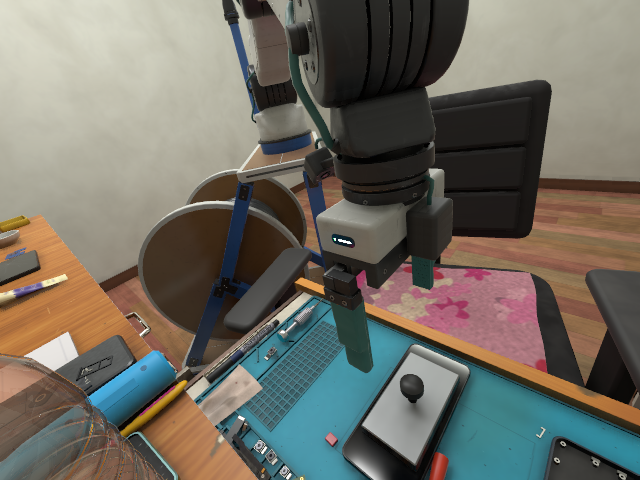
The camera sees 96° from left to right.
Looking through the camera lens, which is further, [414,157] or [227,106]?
[227,106]

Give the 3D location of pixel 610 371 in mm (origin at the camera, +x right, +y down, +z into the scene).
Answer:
(438, 198, 431)

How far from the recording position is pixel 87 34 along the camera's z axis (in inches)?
68.53

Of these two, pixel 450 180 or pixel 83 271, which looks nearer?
pixel 83 271

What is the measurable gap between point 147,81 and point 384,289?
7.356ft

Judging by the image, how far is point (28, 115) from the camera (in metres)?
1.624

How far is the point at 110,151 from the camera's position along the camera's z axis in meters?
1.930

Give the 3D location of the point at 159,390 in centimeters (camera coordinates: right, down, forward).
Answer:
(-15.4, 14.4, 27.4)

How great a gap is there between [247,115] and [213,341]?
6.989ft

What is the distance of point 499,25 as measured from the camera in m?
1.925

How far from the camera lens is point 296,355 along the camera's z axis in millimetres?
413

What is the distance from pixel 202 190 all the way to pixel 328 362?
106.4cm

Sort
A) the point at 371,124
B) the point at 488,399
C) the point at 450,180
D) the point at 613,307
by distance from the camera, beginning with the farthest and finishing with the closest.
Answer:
1. the point at 450,180
2. the point at 613,307
3. the point at 488,399
4. the point at 371,124

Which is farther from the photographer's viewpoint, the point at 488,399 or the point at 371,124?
the point at 488,399

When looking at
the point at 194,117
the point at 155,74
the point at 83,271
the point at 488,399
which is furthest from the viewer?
the point at 194,117

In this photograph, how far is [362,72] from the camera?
15.1cm

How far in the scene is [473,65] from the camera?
6.949 feet

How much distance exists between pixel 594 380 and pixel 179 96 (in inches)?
104.04

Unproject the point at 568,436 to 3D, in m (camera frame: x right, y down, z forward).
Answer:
(0.234, 0.185, 0.270)

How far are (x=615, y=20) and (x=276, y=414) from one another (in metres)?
2.566

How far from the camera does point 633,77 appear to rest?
1.658 m

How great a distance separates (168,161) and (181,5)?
111.5 cm

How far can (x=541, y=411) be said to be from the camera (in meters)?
0.292
